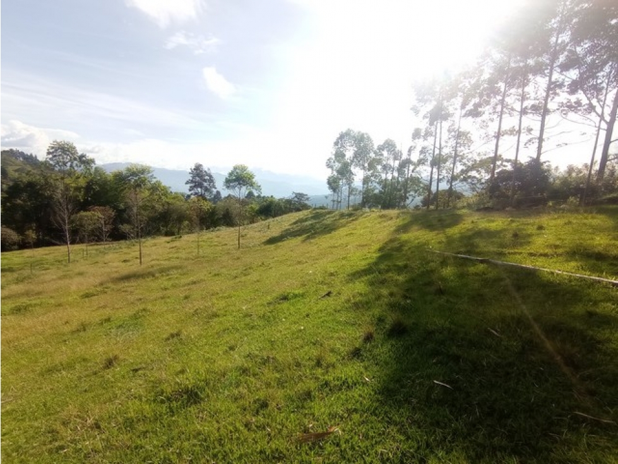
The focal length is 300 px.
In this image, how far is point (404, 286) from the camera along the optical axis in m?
8.86

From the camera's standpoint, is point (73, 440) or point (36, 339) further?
point (36, 339)

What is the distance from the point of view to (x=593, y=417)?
153 inches

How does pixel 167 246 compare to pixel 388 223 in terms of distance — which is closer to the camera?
pixel 388 223

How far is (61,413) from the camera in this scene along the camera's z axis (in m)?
6.50

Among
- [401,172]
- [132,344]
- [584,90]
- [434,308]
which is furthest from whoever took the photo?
[401,172]

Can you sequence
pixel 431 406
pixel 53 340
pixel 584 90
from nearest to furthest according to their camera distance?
1. pixel 431 406
2. pixel 53 340
3. pixel 584 90

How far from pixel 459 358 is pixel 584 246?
22.7 feet

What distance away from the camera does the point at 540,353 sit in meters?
5.07

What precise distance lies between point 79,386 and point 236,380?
15.0 ft

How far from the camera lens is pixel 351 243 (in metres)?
19.7

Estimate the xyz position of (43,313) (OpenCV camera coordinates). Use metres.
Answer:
(-14.63, 4.50, 16.47)

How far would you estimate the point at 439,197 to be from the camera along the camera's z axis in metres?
47.5

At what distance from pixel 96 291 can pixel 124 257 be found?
1587 centimetres

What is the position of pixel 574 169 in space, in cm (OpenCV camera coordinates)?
(2497, -584, 2811)

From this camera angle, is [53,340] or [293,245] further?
[293,245]

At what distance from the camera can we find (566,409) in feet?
13.5

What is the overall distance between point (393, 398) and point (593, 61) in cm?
2676

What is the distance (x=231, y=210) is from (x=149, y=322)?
63897 mm

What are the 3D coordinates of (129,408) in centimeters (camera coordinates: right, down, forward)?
(-359, 353, 599)

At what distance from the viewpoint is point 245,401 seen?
5.54m

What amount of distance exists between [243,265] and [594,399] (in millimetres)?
18659

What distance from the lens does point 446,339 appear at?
592cm
